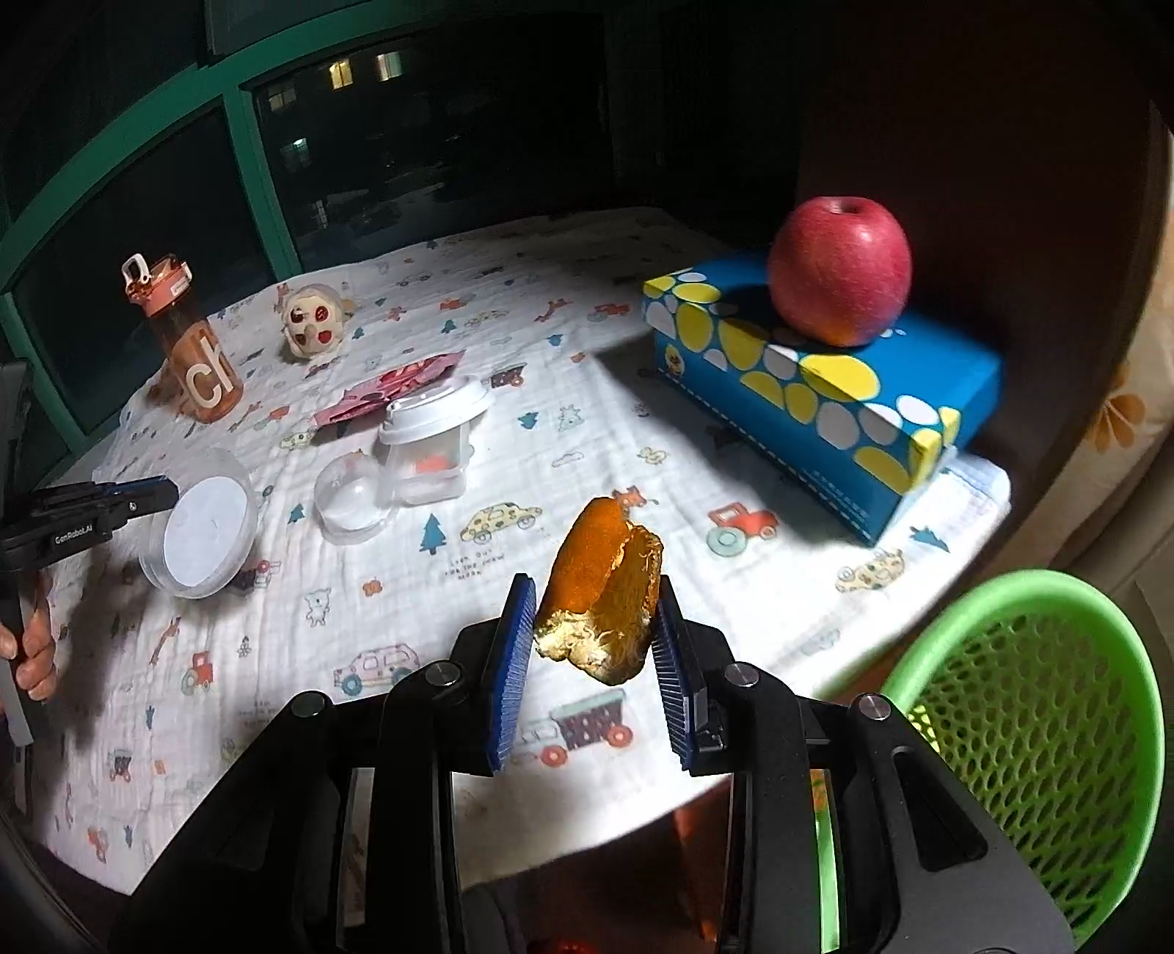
Is it true that the red apple is anywhere but the left half of the image?
Yes.

With two side-by-side cameras at this spot, which would have the bigger pixel offset between views: the round lid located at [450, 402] or the bitten orange pastry?
The bitten orange pastry.

Which side edge of the frame is the red apple closest to: right or left?
Right.

Trimming the image upward from its lower edge, which of the bitten orange pastry or the round lid is the first to be trimmed off?
The bitten orange pastry.

If the red apple and the bitten orange pastry were slid sideways until both sat on one line of sight from the camera, which would be hidden behind the other, the red apple or the bitten orange pastry?
The red apple.

Is the claim 'the red apple is nearer the camera than the round lid' true?
Yes.

